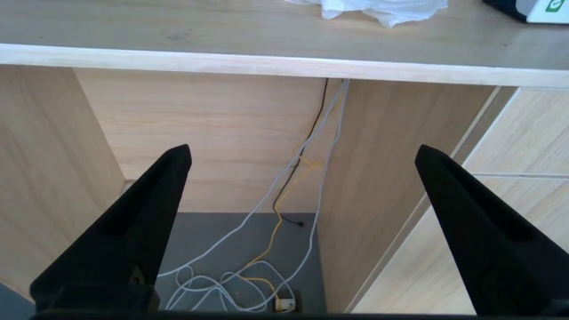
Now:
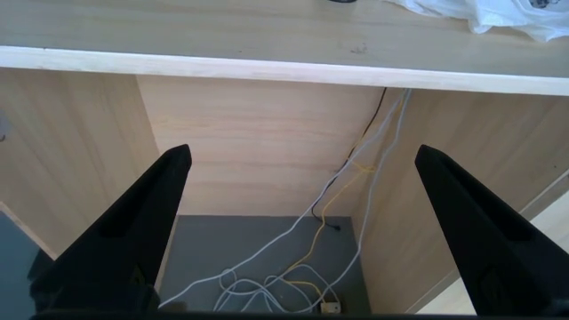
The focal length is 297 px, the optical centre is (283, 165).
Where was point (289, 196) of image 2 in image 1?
[248, 192]
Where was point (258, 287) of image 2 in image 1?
[213, 283]
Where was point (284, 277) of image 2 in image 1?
[240, 274]
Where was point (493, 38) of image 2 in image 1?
[335, 22]
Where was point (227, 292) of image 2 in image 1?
[182, 288]
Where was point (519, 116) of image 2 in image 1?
[418, 105]
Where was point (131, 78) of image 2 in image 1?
[67, 72]
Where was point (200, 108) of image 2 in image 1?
[144, 104]
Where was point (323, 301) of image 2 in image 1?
[276, 298]
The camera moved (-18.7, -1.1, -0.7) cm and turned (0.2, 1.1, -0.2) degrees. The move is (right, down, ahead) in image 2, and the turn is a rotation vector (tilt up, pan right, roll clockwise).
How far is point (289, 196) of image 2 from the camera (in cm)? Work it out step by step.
In image 1: (248, 192)
Lens distortion: small
With the camera's turn undone = (248, 192) rotated by (-0.2, -1.1, 0.2) degrees = (242, 193)
Shift in x = 242 - 289 = -47 px
Pixels from centre = 242 - 283 = -41 px
Depth = (focal length · move right - pixels from centre · move ahead) / shift = (297 · (-18.7) - (-41) · (-0.7)) / (-47) = (-5553.9 - 28.7) / (-47) = -5582.6 / (-47) = 118.8 cm
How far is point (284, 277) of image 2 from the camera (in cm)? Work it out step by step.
In image 1: (240, 274)
Lens distortion: small
With the camera's turn undone = (240, 274) rotated by (-0.2, -1.1, 0.2) degrees = (234, 275)
Shift in x = 234 - 284 = -50 px
Pixels from centre = 234 - 283 = -49 px
Depth = (focal length · move right - pixels from centre · move ahead) / shift = (297 · (-18.7) - (-49) · (-0.7)) / (-50) = (-5553.9 - 34.3) / (-50) = -5588.2 / (-50) = 111.8 cm
